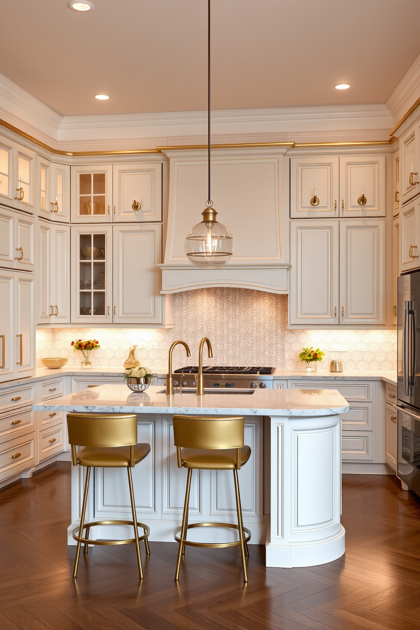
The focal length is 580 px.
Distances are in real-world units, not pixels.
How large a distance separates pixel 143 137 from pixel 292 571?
443 cm

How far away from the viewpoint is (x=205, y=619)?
109 inches

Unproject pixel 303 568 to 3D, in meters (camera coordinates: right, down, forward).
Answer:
(0.54, 1.48, 3.36)

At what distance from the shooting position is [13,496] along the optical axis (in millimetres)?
4738

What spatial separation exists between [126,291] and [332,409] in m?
3.19

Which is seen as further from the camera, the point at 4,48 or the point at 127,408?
the point at 4,48

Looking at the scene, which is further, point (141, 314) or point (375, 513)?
point (141, 314)

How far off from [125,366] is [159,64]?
2904 mm

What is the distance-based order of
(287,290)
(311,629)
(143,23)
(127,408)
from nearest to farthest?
1. (311,629)
2. (127,408)
3. (143,23)
4. (287,290)

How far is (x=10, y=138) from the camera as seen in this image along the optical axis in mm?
5039

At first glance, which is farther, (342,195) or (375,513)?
(342,195)

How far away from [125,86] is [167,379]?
2.83 meters

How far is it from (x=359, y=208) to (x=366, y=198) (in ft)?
0.38

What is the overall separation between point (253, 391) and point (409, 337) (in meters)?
1.40

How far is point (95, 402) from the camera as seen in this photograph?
11.7 ft

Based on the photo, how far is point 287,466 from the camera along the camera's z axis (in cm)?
340

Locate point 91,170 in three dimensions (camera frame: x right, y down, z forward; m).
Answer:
(-1.25, -1.52, 6.06)

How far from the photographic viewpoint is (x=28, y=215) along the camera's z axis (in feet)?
17.7

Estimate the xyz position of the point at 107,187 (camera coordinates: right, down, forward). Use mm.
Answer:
(-1073, -1335, 6035)

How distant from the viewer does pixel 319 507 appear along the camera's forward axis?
3455 millimetres

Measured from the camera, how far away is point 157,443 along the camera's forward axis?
383cm

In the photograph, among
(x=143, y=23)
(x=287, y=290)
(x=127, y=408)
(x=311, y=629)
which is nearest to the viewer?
(x=311, y=629)

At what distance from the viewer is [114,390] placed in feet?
13.5
